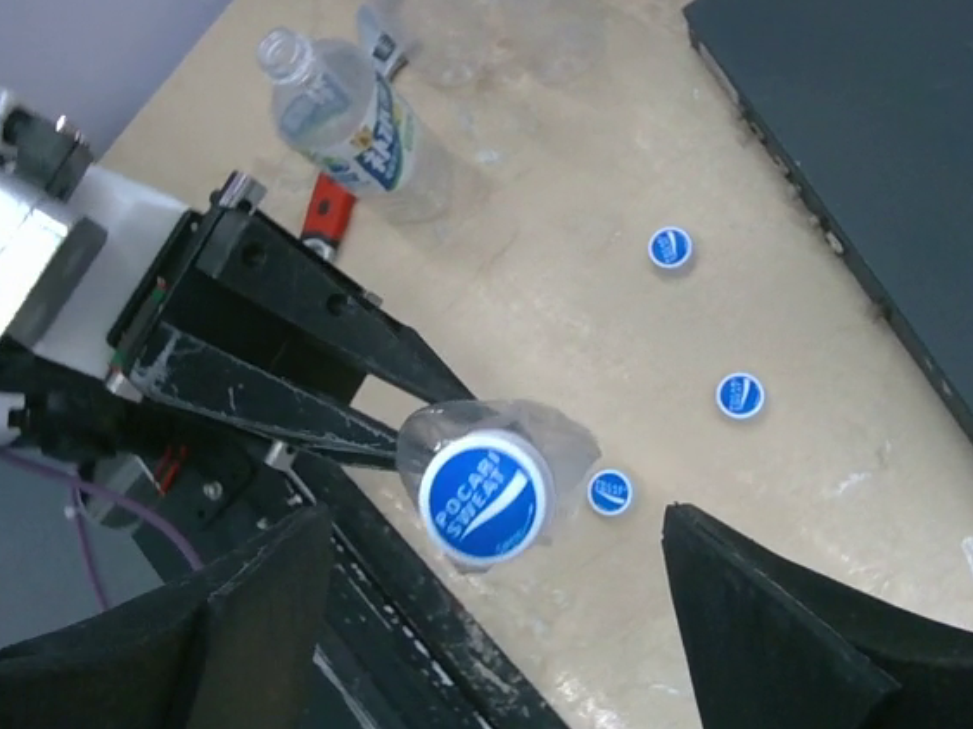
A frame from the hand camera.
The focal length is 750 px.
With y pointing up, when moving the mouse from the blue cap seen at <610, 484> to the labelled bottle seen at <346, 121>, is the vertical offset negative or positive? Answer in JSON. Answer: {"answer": "positive"}
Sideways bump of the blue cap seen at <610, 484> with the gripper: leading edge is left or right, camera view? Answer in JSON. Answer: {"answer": "right"}
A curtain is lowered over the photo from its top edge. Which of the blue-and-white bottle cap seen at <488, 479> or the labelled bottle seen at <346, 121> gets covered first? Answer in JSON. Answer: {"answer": "the labelled bottle"}
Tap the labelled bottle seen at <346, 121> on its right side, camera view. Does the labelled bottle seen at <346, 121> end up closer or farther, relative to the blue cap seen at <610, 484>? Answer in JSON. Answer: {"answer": "farther"}
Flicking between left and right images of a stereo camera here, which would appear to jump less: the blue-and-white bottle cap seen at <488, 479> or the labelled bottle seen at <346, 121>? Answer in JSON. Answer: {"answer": "the labelled bottle"}
